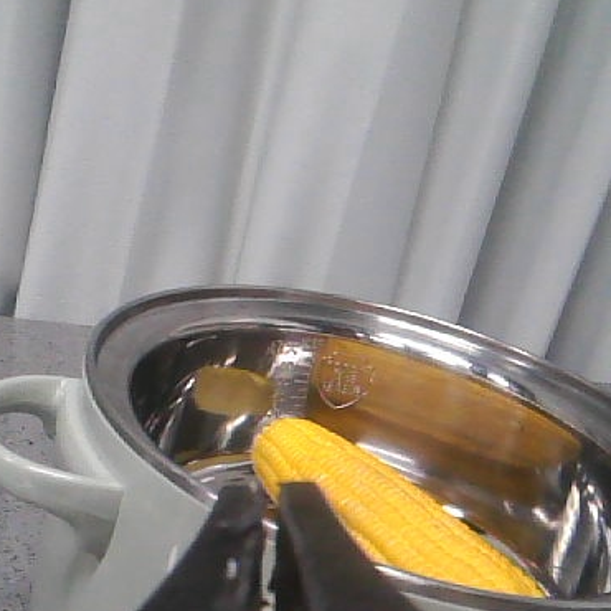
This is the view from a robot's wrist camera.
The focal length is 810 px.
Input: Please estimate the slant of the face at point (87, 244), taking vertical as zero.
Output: ~3 degrees
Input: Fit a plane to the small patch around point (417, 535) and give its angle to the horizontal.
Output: ~16 degrees
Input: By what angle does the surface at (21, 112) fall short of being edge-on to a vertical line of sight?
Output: ~2 degrees
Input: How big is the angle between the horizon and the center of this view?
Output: ~17 degrees
